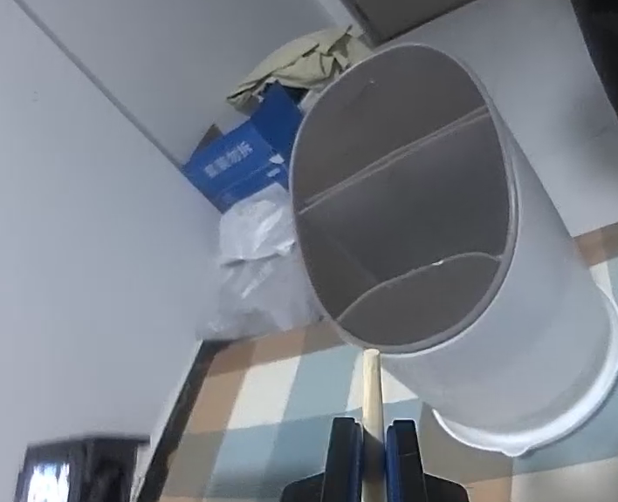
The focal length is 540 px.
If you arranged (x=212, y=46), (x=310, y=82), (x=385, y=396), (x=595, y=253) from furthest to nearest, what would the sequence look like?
(x=212, y=46) > (x=310, y=82) > (x=385, y=396) > (x=595, y=253)

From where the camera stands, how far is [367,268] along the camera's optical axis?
238 millimetres

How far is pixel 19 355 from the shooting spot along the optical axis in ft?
3.092

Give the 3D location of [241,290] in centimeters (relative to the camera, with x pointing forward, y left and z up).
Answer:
(122.1, 15.5, -8.9)

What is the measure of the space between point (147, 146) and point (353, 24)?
1288 millimetres

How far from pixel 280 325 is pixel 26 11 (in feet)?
3.347

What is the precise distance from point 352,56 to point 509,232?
139.7cm

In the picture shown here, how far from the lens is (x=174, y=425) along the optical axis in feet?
3.704

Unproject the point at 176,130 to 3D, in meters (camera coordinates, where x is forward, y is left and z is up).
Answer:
(1.418, 0.364, 0.331)

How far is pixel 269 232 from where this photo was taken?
1.245 meters

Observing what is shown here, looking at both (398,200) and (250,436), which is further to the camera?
(250,436)

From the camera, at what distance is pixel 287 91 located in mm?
1483

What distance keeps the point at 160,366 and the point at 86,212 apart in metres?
0.386

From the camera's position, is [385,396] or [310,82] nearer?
[385,396]

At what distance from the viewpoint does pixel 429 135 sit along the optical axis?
0.214 m

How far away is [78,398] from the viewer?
1004mm

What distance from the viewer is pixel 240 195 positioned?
138.2cm

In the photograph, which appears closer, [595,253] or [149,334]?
[595,253]

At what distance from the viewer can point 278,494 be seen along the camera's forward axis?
0.327 metres

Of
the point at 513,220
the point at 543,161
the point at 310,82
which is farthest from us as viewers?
the point at 310,82

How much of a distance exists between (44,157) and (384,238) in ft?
3.571

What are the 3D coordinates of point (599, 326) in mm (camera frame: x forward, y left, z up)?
(219, -132, -33)

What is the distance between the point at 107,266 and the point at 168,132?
17.05 inches
